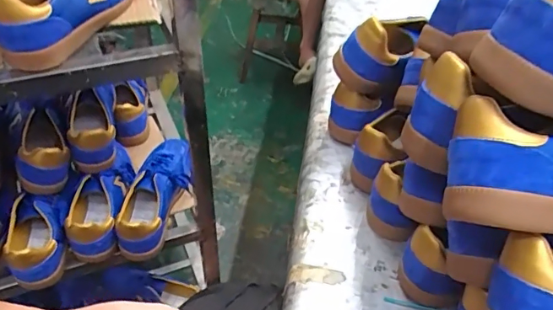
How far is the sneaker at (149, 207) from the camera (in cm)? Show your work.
Edges: (183, 140), (125, 258)
Real size across the line of sight ≈ 23.9 cm
Size in the image = √((183 - 125)² + (258 - 140)²) = 131 px
Focal length ≈ 470 px
Distance = focal length · real size / size in the image = 470 · 23.9 / 131 = 85.7 cm
